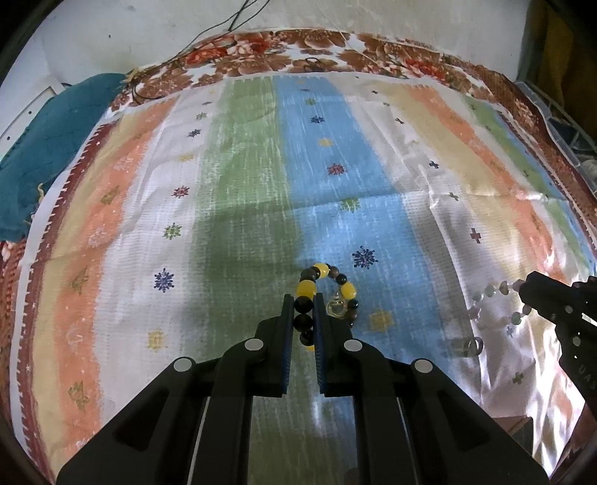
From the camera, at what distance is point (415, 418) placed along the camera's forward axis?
46 millimetres

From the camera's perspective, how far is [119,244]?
19.9 cm

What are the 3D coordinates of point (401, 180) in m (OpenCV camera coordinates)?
(0.117, -0.078, 0.246)

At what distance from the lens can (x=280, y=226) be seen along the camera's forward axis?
218mm

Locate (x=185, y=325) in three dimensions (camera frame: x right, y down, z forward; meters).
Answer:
(-0.097, 0.065, 0.164)

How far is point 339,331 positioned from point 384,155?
0.256 m

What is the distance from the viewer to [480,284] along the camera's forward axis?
7.10 inches

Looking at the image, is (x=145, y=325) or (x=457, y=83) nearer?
(x=145, y=325)

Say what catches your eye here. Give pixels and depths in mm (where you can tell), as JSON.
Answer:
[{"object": "striped cloth", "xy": [243, 179], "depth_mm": 248}, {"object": "teal cloth", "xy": [49, 149]}]

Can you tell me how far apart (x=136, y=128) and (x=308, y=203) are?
0.414m

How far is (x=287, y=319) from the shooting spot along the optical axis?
96 millimetres

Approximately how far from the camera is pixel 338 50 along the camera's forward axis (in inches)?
19.02

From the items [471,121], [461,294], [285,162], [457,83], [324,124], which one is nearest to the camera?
[461,294]

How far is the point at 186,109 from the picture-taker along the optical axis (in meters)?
0.341

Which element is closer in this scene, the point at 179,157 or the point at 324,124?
the point at 179,157

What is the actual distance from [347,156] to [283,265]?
0.533 ft

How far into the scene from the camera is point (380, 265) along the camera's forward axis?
0.197m

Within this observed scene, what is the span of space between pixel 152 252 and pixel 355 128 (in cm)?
30.9
